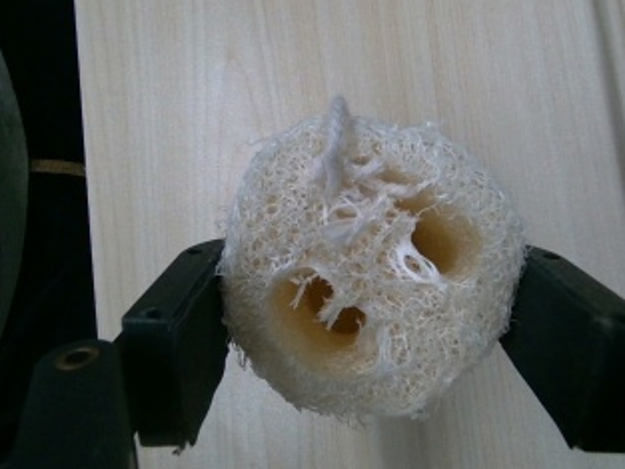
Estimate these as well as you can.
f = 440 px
Q: Kindly provide the distance between the point at (x=618, y=302) and the pale loofah slice @ (x=366, y=266).
A: roughly 41 millimetres
Q: How much distance separates the camera from the point at (x=500, y=372)?
A: roughly 152 millimetres
Q: Between the point at (x=458, y=194) and the point at (x=224, y=86), what's the distance?
A: roughly 136 millimetres
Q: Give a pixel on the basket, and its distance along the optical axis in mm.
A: I'd need a view that shows the basket, and this one doesn't.
Q: Give the pixel coordinates of a wooden table.
A: (x=518, y=86)
